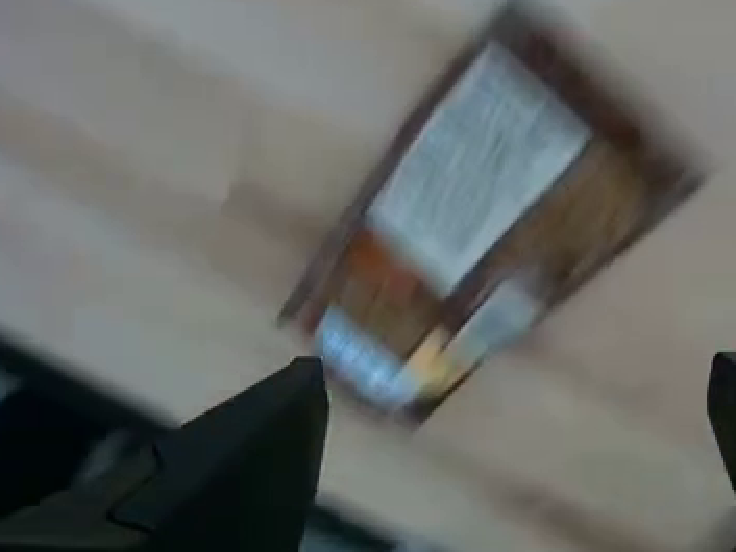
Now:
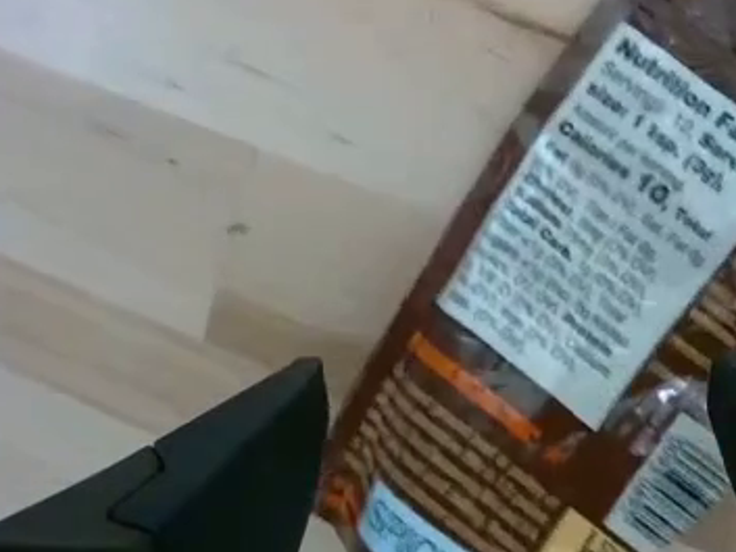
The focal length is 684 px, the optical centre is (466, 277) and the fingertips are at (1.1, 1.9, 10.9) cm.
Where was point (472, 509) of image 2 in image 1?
[382, 326]
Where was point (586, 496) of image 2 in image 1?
[448, 319]
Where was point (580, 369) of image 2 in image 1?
[450, 251]
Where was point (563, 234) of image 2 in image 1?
[443, 174]
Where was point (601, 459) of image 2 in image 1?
[456, 302]
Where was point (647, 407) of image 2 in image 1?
[480, 282]
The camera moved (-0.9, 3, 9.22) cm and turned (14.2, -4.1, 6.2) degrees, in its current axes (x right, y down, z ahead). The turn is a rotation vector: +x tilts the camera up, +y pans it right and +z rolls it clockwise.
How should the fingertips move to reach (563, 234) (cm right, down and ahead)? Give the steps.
In image 1: (443, 174)
Lens distortion: small
With the camera's turn undone = (443, 174) rotated by (-14.2, 4.1, -6.2) degrees = (490, 345)
Parallax in y = 345 − 234 = 111 px
Pixels from centre = 345 − 277 = 68 px
Depth = (focal length × move down − pixels from centre × move ahead) / parallax = (684 × 3 − 68 × 9.22) / 111 = (2052 − 626.96) / 111 = 1425.04 / 111 = 12.8 cm
Right of the camera = (x − centre x) × depth / focal length = (563 − 466) × 12.8 / 684 = 1.8 cm
Down from the camera = (y − centre y) × depth / focal length = (234 − 277) × 12.8 / 684 = -0.8 cm
From the fingertips = (right, down, depth) − fingertips = (1.8, -0.8, 12.8) − (1.1, 1.9, 10.9) = (0.7, -2.7, 1.9) cm
Between the fingers? no
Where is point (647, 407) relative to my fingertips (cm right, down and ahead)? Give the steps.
In image 1: (480, 282)
Lens distortion: small
With the camera's turn undone = (480, 282) rotated by (-14.2, 4.1, -6.2) degrees = (540, 451)
Parallax in x = 540 − 647 = -107 px
Pixels from centre = 540 − 466 = 74 px
Depth = (focal length × move right − pixels from centre × move ahead) / parallax = (684 × (-0.9) − 74 × 9.22) / (-107) = (-615.6 − 682.28) / (-107) = -1297.88 / (-107) = 12.1 cm
Right of the camera = (x − centre x) × depth / focal length = (647 − 466) × 12.1 / 684 = 3.2 cm
Down from the camera = (y − centre y) × depth / focal length = (407 − 277) × 12.1 / 684 = 2.3 cm
From the fingertips = (right, down, depth) − fingertips = (3.2, 2.3, 12.1) − (1.1, 1.9, 10.9) = (2.1, 0.4, 1.2) cm
Between the fingers? maybe
